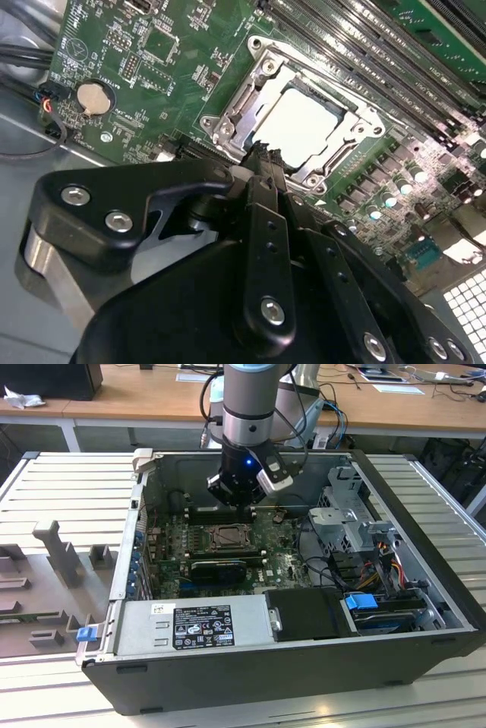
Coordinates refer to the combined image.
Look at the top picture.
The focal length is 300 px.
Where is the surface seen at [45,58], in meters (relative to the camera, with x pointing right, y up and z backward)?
(-0.122, 0.077, -0.185)

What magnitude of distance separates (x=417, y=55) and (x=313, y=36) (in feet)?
0.195

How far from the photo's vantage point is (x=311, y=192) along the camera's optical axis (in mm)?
219

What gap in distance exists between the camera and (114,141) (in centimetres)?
20.4

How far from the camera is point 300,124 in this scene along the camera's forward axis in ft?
0.603

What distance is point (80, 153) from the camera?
20.3cm

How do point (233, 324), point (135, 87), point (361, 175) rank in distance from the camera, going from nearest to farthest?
point (233, 324) < point (135, 87) < point (361, 175)

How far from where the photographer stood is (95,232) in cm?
6.5

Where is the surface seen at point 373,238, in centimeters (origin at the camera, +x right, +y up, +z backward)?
(10.8, -4.7, -24.4)

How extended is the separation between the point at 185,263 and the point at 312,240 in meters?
0.043

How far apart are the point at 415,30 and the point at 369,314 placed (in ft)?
0.475

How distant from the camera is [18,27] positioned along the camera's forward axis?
0.596 ft

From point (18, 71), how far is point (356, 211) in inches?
10.03

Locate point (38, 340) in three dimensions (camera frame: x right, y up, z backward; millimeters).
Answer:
(-79, -62, -116)

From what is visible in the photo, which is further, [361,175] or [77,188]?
[361,175]

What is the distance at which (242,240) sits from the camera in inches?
3.40

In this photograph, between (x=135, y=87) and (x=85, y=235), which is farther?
(x=135, y=87)

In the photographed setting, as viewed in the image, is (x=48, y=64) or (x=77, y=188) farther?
(x=48, y=64)

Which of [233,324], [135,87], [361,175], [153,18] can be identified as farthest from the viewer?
[361,175]

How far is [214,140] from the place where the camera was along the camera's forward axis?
195 millimetres

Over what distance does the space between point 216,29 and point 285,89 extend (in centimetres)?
5.1

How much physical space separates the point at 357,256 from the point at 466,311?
164mm

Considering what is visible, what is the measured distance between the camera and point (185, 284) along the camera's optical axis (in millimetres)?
67
